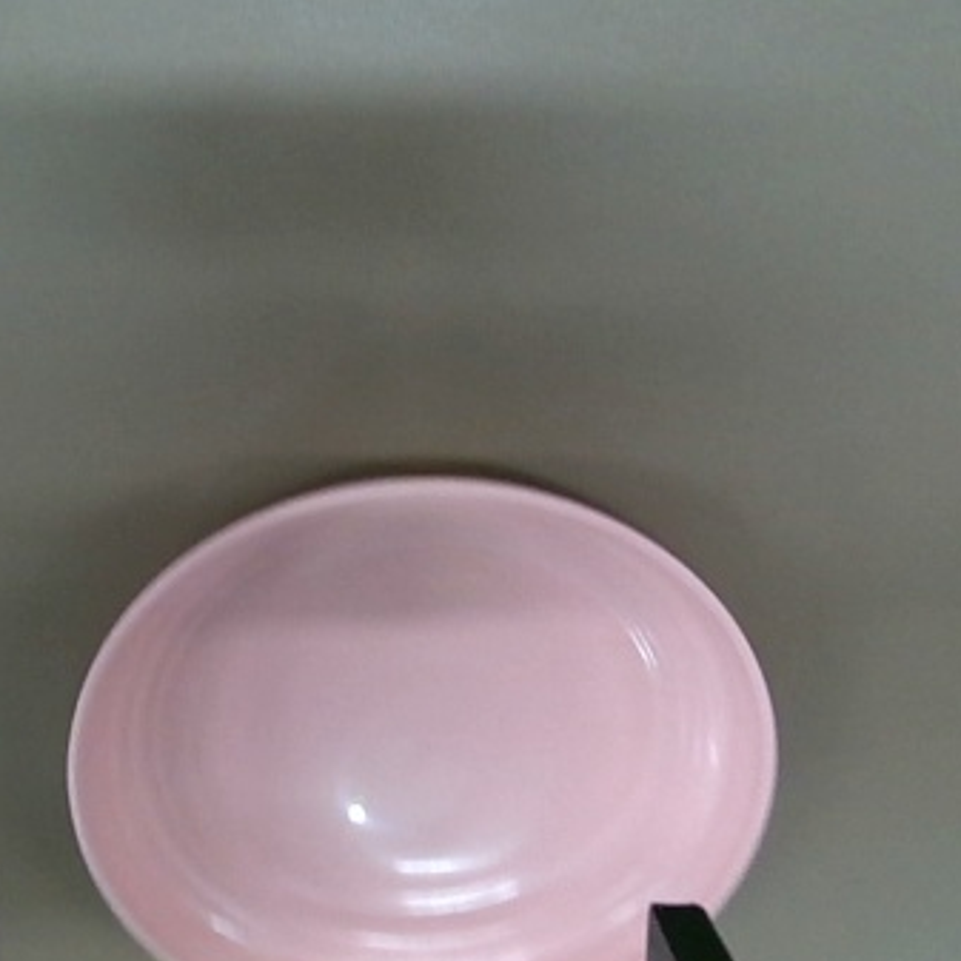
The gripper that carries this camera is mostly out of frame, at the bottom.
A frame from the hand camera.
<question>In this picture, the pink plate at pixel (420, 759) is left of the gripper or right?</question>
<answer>right</answer>
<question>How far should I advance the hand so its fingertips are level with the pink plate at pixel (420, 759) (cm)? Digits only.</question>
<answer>16.5</answer>
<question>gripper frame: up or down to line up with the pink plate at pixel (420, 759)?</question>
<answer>down</answer>
